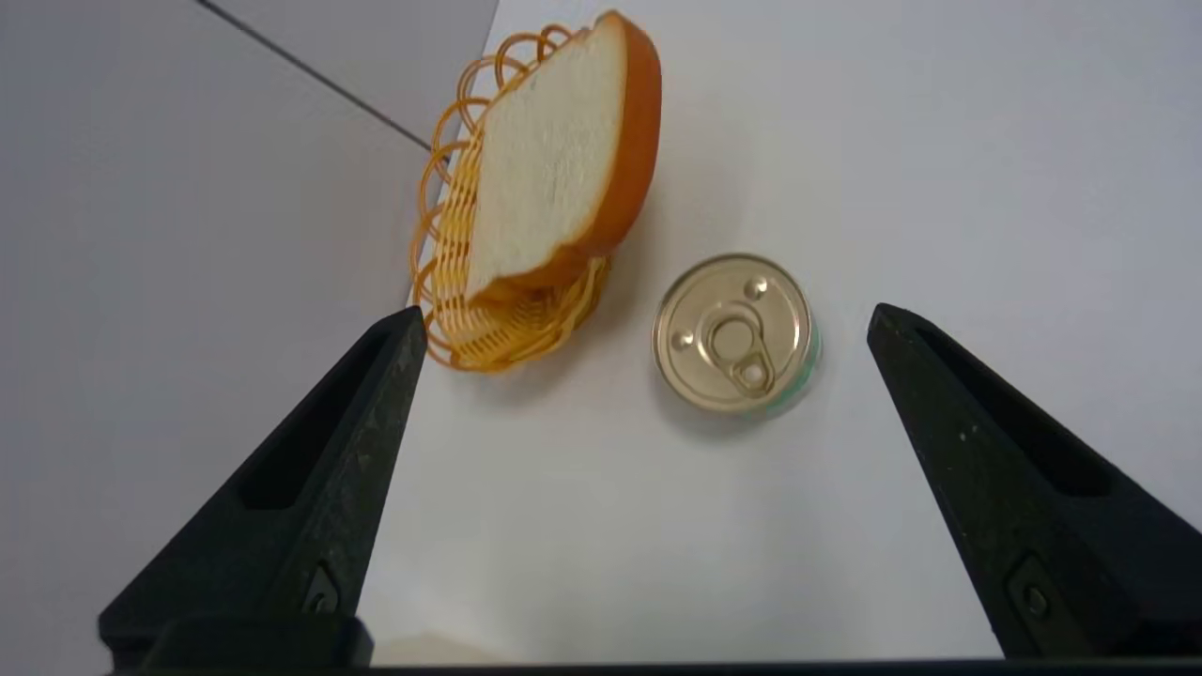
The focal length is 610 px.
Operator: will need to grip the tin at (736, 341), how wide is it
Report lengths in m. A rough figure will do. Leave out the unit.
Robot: 0.07
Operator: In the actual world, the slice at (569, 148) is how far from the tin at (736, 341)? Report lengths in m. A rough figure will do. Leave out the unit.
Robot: 0.10
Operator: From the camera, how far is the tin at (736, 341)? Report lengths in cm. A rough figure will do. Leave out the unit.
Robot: 25
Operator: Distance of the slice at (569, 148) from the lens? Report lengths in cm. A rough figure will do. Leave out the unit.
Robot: 25
